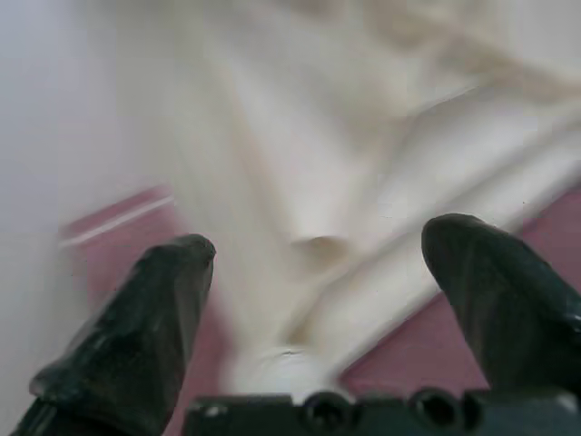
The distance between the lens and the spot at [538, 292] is 6.4 cm.
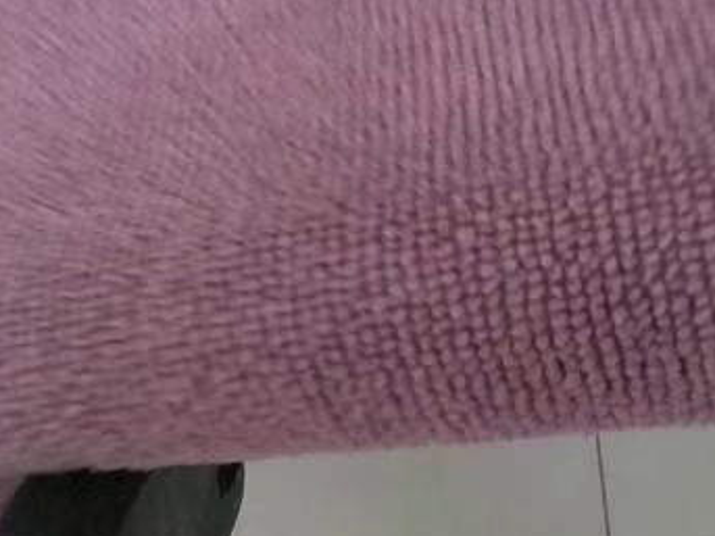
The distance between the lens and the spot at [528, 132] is 6.7 cm.
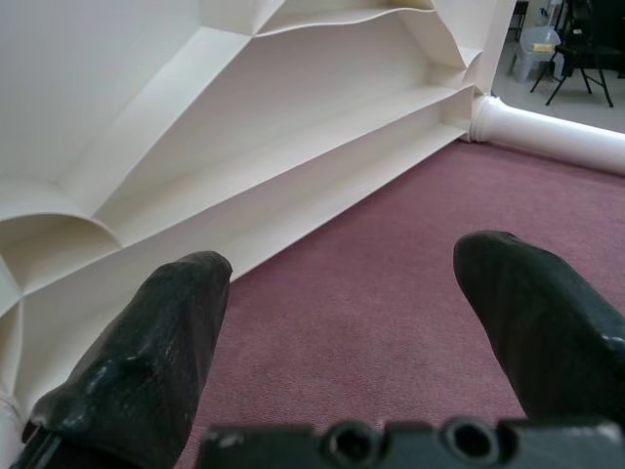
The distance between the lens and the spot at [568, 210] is 38.5 cm.
